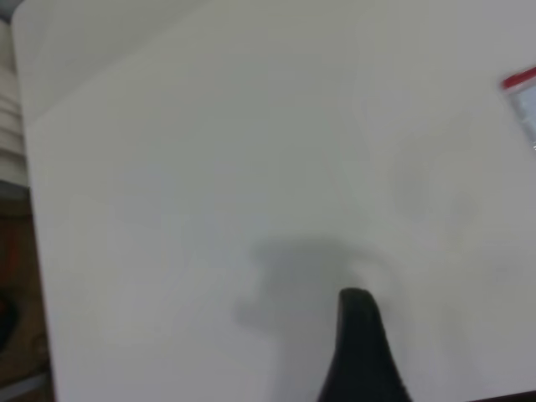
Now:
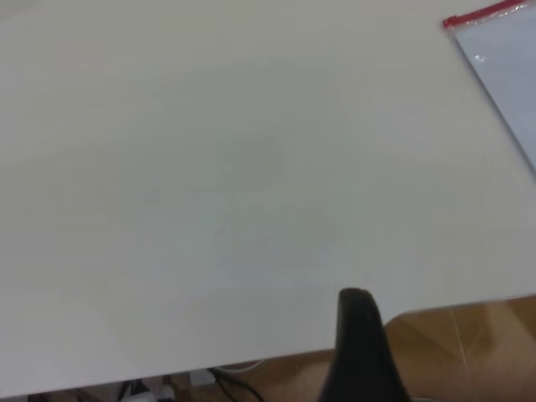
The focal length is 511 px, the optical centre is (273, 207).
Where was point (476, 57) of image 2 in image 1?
out of view
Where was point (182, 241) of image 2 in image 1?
[253, 344]
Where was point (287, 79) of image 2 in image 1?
[338, 167]
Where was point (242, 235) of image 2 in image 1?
[307, 336]
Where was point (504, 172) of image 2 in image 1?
out of view
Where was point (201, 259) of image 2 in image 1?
[271, 361]
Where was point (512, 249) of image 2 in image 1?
out of view
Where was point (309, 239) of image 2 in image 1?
hidden
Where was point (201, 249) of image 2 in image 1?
[270, 352]
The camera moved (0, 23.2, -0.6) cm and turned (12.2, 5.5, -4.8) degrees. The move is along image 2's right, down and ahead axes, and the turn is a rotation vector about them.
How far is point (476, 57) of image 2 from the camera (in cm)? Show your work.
Match in image 1: out of view, so can't triangulate
Depth by eye ≈ 59.4 cm
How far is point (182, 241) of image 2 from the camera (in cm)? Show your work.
Match in image 1: (253, 344)
Lens distortion: small
Without the rotation = (253, 344) rotated by (-12.2, -5.5, 4.8) degrees = (182, 467)
Disparity in y = 467 − 241 = 226 px
Pixels from centre = 467 − 207 = 260 px
Depth = (focal length × move down − pixels from centre × move ahead) / disparity = (511 × 23.2 − 260 × (-0.6)) / 226 = (11855.2 − (-156)) / 226 = 12011.2 / 226 = 53.1 cm
